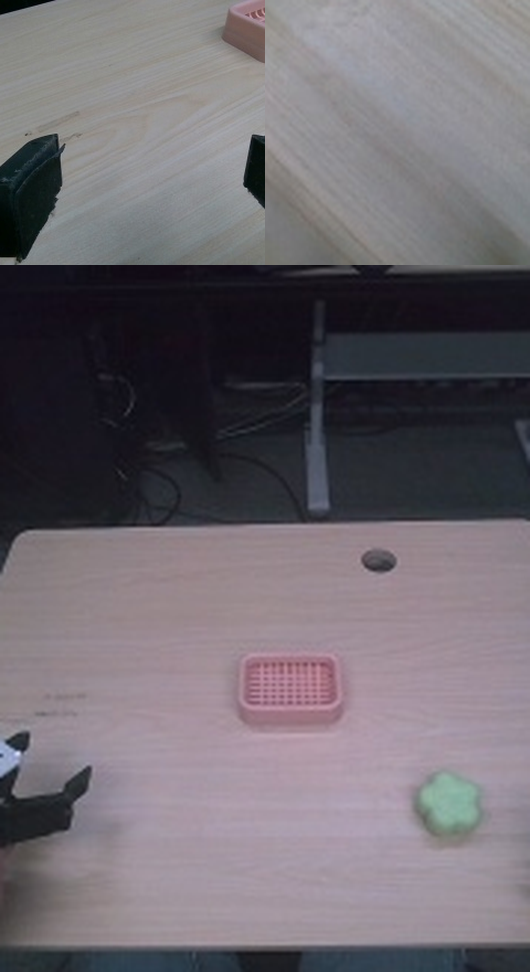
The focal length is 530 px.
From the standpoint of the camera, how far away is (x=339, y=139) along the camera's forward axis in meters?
0.131

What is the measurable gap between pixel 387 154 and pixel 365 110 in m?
0.013

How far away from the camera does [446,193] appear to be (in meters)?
0.129

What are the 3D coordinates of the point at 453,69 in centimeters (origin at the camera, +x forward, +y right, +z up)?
(13.9, 1.4, 1.6)

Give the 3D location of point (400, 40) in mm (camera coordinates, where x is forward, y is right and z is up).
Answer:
(140, 0, 24)

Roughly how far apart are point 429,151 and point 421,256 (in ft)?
0.083

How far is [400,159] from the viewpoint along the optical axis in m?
0.130

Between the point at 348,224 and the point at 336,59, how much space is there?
4.3 centimetres

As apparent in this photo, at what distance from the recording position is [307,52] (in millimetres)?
138

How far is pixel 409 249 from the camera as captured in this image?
124mm

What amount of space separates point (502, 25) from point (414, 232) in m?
0.059

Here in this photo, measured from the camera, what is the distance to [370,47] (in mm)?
139

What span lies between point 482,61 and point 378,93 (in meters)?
0.028

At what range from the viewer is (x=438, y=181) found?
5.10 inches

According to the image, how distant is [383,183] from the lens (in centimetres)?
12.8

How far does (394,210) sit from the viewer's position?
127 millimetres

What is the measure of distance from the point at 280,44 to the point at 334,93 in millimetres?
20

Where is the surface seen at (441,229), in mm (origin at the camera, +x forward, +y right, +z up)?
(126, 10, -23)
